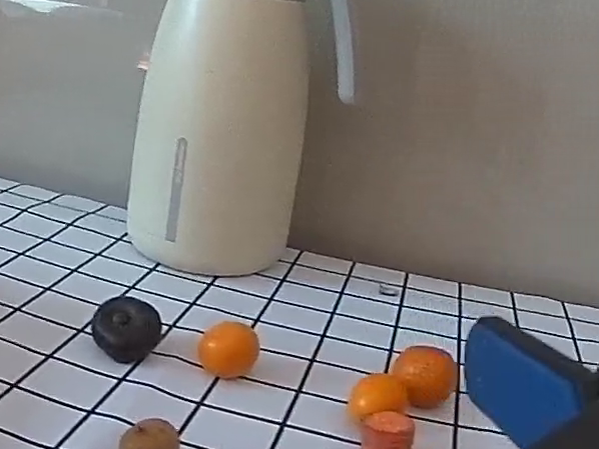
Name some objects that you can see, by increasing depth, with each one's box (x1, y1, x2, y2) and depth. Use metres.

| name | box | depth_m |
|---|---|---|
| orange fruit | [348, 373, 409, 420] | 0.382 |
| orange fruit | [389, 345, 458, 408] | 0.402 |
| orange fruit | [197, 321, 259, 379] | 0.417 |
| black round object | [90, 295, 163, 364] | 0.429 |

